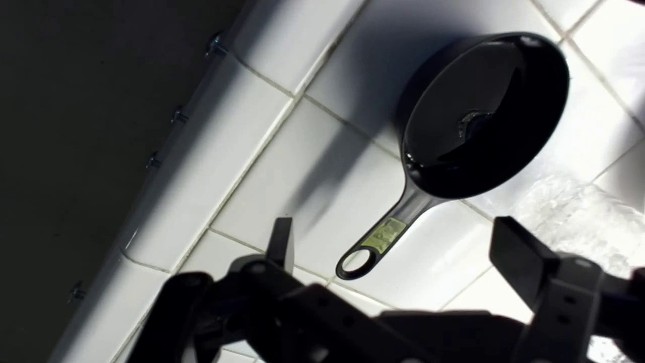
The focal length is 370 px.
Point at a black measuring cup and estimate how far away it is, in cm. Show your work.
Location: (532, 120)
Endpoints: (404, 94), (471, 196)
Apparent span = sqrt((471 - 404)**2 + (196 - 94)**2) = 122 px
Actual span ~ 6.8 cm
Depth = focal length * actual span / apparent span = 370 * 6.8 / 122 = 20.6 cm
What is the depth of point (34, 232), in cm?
130.0
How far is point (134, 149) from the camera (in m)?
1.190
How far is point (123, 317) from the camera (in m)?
0.285
